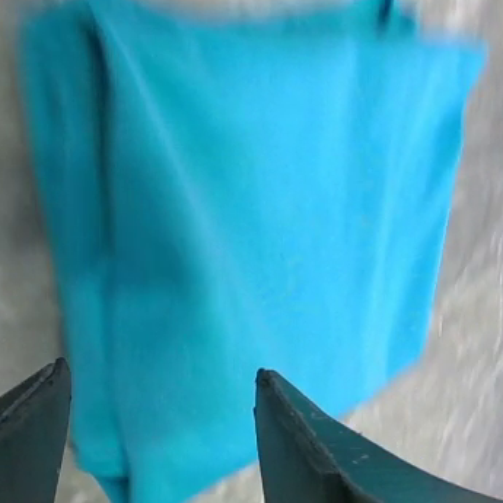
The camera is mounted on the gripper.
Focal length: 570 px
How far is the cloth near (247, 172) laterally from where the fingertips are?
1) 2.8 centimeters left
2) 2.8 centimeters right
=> 2) 2.8 centimeters right
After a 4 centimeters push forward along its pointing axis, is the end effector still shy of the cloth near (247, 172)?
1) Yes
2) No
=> 1) Yes
